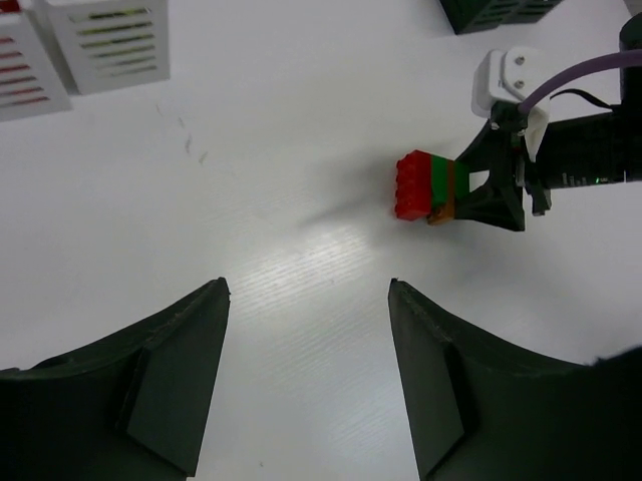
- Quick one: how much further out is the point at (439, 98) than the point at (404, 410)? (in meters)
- 0.095 meters
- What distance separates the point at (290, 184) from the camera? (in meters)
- 0.369 meters
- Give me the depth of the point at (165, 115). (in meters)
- 0.342 meters
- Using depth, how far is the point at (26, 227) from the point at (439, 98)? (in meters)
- 0.424 meters
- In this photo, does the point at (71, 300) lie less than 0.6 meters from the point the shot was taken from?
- yes
